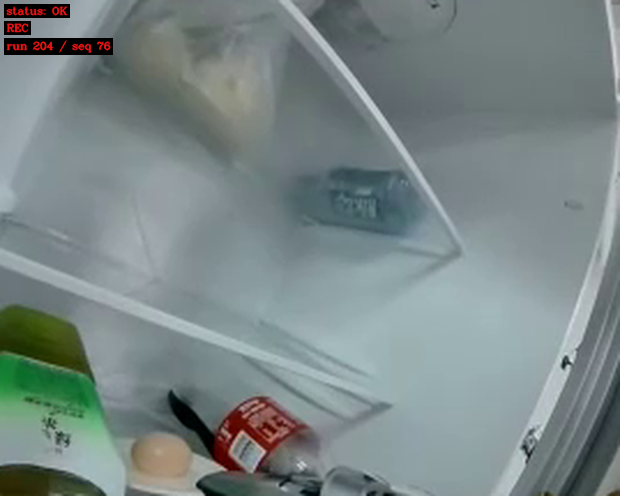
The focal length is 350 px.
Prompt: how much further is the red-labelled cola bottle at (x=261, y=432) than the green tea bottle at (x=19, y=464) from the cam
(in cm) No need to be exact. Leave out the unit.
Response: 23

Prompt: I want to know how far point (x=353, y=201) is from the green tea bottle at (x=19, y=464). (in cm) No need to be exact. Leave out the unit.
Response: 44

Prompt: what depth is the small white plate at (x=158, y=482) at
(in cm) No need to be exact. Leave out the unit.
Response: 24

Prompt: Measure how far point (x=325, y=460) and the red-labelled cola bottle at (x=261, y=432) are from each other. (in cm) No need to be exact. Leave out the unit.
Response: 12

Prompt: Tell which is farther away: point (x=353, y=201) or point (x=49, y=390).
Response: point (x=353, y=201)

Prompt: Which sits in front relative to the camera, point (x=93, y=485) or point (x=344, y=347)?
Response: point (x=93, y=485)

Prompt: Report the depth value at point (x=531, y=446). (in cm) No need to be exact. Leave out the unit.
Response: 27

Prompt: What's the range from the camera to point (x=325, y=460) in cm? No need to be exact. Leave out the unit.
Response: 38

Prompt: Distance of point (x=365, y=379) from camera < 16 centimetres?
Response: no

